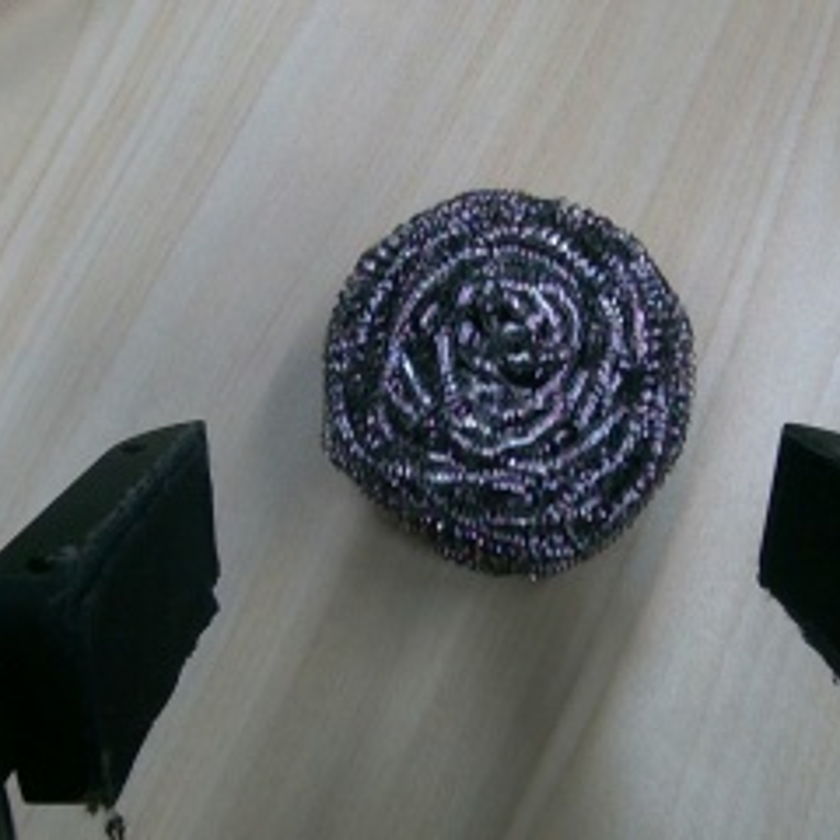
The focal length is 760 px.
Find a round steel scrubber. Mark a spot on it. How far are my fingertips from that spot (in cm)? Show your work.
Where the fingertips would meet: pixel (488, 470), depth ≈ 11.4 cm
Round steel scrubber: pixel (512, 362), depth ≈ 10.8 cm
Ahead = object depth − fingertip depth = 10.8 − 11.4 = -0.6 cm
Right of the fingertips ≈ 0.3 cm
Down from the fingertips ≈ -1.6 cm
Total distance = √(ahead² + right² + down²) = √((-0.6)² + 0.3² + (-1.6)²) = 1.7 cm
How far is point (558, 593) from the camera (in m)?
0.141
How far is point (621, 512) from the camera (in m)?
0.109
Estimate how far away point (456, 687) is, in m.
0.138
